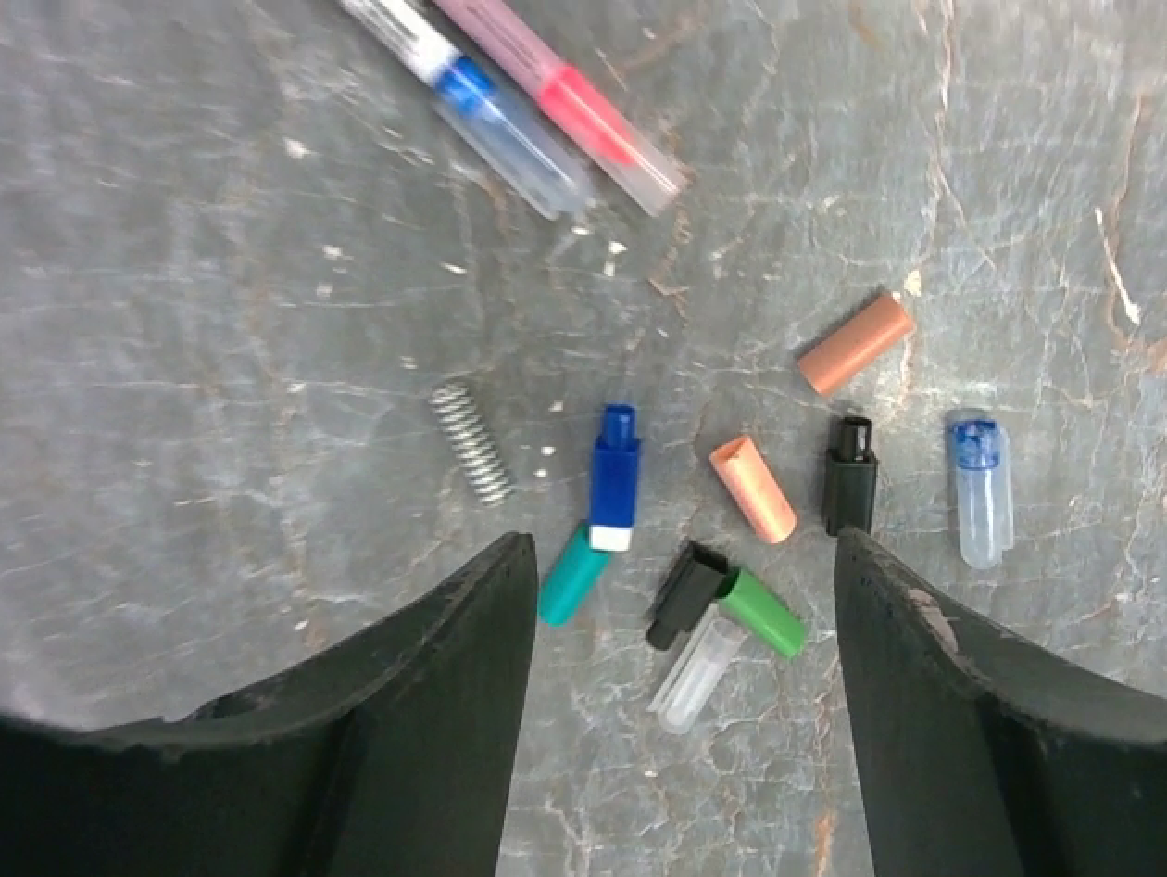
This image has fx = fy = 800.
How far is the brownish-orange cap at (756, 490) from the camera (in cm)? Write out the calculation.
Actual size ≈ 3.1 cm
Opposite edges: (727, 444), (786, 536)
Apparent size = √((786 − 727)² + (536 − 444)²) = 109 px
Depth = focal length × actual size / apparent size = 800 × 3.1 / 109 = 22.8 cm
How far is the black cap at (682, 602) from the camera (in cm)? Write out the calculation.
Actual size ≈ 3.5 cm
Opposite edges: (659, 647), (712, 549)
Apparent size = √((712 − 659)² + (647 − 549)²) = 111 px
Depth = focal length × actual size / apparent size = 800 × 3.5 / 111 = 25.2 cm
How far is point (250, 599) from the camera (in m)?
0.25
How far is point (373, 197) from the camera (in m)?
0.20
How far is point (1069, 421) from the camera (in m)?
0.23
